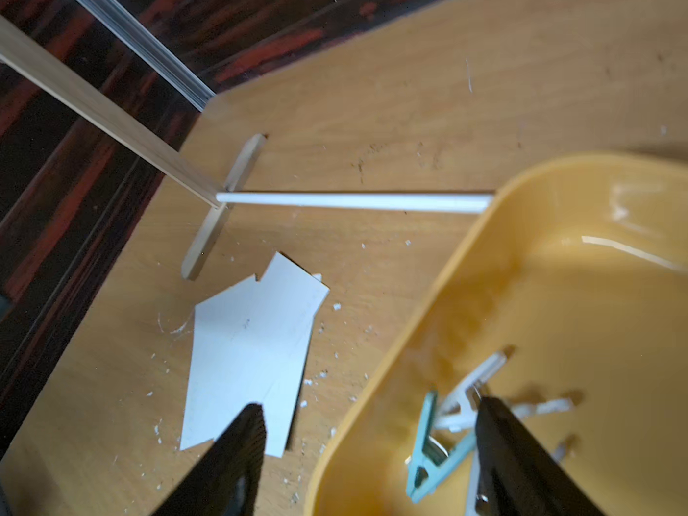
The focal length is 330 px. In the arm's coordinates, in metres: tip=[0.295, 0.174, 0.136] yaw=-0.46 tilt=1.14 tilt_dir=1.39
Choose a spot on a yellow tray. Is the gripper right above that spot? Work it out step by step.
Yellow tray: pixel (644, 273)
Going straight down, the gripper lands at: (485, 447)
Offset right in the image ≈ 0.103 m
Offset up in the image ≈ 0.074 m
Image right, in the arm's axes = (cos(yaw), sin(yaw)) = (cos(-0.46), sin(-0.46)) = (0.896, -0.444)
Image up, in the arm's axes = (-sin(yaw), cos(yaw)) = (0.444, 0.896)
Move = offset right × image right + offset up × image up = 0.103 × (0.896, -0.444) + 0.074 × (0.444, 0.896) = (0.125, 0.021) m
New position = tip + move = (0.295, 0.174) + (0.125, 0.021) = (0.420, 0.195) m
Distance to move = √(0.125² + 0.021²) = 0.127 m
Lined up (within 0.02 m)? 0.127 ≥ 0.02, so no
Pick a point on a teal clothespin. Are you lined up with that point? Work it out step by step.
Teal clothespin: pixel (432, 465)
Going straight down, the gripper lands at: (485, 447)
Offset right in the image ≈ -0.026 m
Offset up in the image ≈ -0.008 m
Image right, in the arm's axes = (cos(yaw), sin(yaw)) = (cos(-0.46), sin(-0.46)) = (0.896, -0.444)
Image up, in the arm's axes = (-sin(yaw), cos(yaw)) = (0.444, 0.896)
Move = offset right × image right + offset up × image up = -0.026 × (0.896, -0.444) + (-0.008) × (0.444, 0.896) = (-0.027, 0.004) m
New position = tip + move = (0.295, 0.174) + (-0.027, 0.004) = (0.268, 0.178) m
Distance to move = √((-0.027)² + 0.004²) = 0.027 m
Lined up (within 0.02 m)? 0.027 ≥ 0.02, so no
